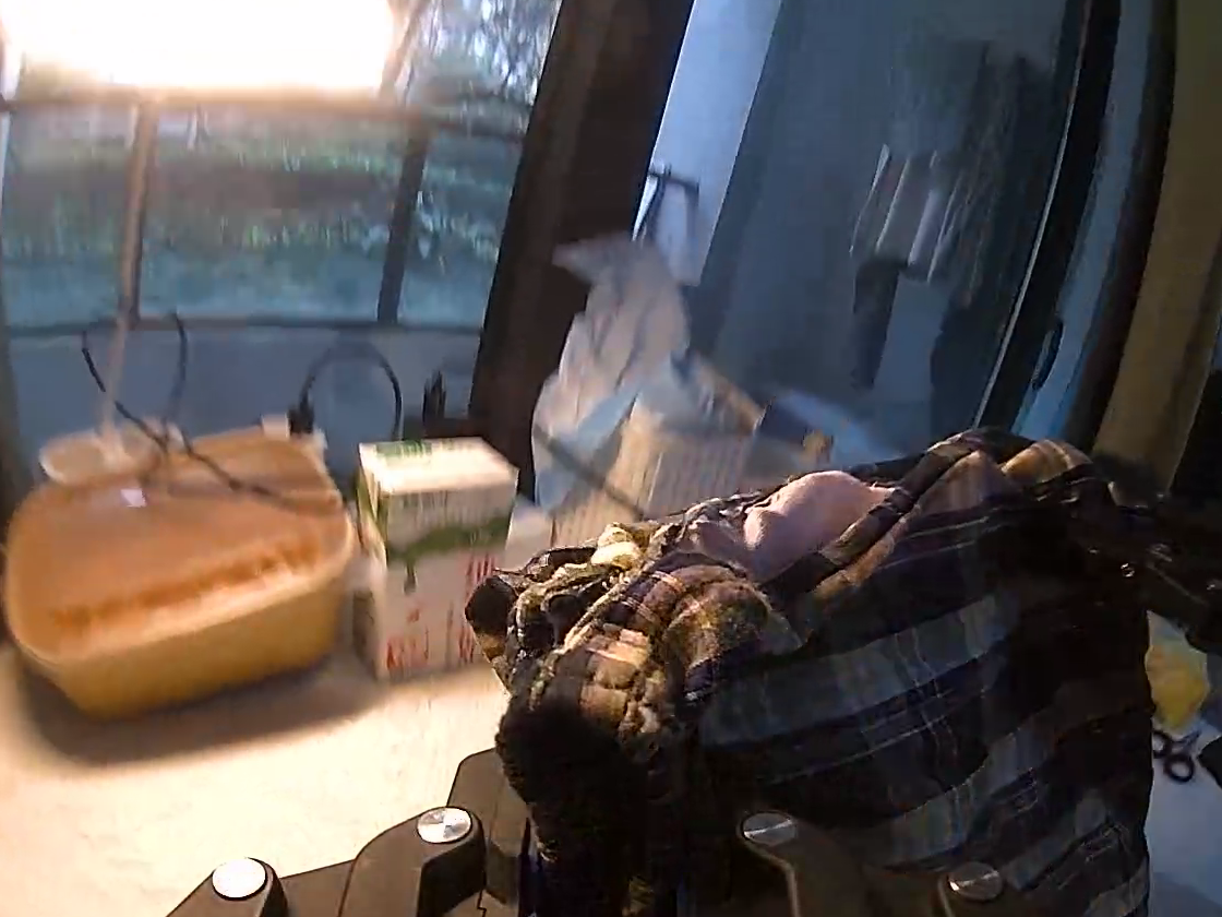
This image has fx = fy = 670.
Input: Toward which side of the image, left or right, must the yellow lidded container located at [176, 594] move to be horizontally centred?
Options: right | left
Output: right
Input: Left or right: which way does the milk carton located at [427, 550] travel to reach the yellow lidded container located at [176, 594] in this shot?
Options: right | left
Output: left
